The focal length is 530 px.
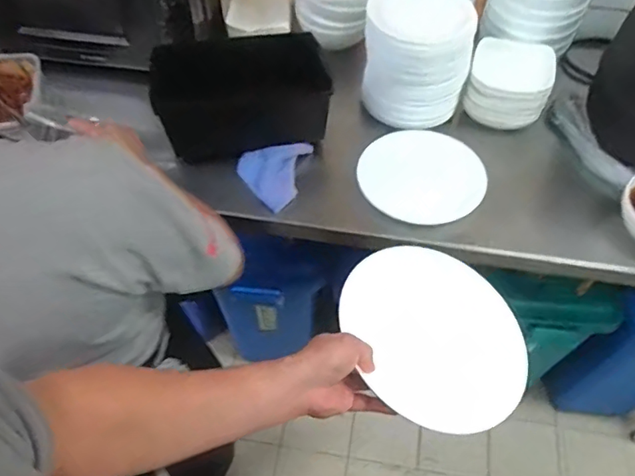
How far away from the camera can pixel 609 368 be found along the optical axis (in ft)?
4.69

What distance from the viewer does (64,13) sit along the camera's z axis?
1.20m

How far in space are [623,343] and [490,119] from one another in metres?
0.72

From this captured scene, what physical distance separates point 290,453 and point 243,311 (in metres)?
0.54

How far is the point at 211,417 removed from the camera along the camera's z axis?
1.550ft

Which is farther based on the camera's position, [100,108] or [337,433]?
[337,433]

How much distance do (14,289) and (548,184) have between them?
41.55 inches

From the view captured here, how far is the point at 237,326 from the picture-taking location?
1416 mm

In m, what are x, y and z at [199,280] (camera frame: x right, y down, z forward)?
(-0.145, 0.055, 0.645)

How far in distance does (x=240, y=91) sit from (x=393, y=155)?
0.32 m

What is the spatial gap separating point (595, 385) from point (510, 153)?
789mm

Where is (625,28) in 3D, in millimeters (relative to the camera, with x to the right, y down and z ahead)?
(560, -374, 1015)

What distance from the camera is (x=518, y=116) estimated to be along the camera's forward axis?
1.10 metres

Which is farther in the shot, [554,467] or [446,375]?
[554,467]

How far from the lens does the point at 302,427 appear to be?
1644 millimetres

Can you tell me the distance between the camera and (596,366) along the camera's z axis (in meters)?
1.45

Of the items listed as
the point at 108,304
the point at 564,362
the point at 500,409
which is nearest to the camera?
the point at 108,304

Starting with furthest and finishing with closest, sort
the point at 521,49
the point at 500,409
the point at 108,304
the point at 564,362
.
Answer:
the point at 564,362 → the point at 521,49 → the point at 500,409 → the point at 108,304

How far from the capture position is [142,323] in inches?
26.10

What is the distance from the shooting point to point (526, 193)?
3.945 feet

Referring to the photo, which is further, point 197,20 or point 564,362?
point 564,362

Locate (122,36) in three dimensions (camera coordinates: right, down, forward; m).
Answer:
(-0.439, -0.444, 1.255)

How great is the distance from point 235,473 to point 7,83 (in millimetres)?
1173
